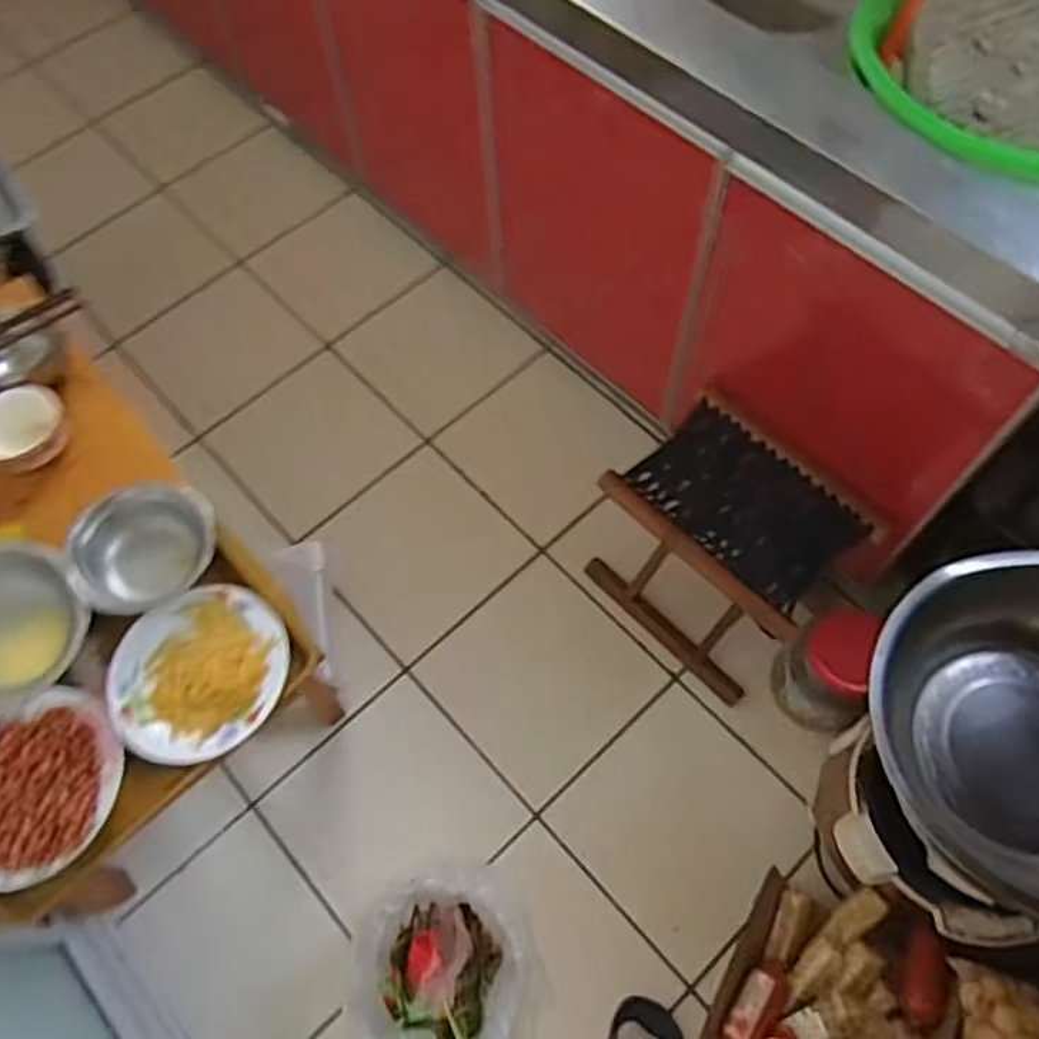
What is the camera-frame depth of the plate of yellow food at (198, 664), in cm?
95.4
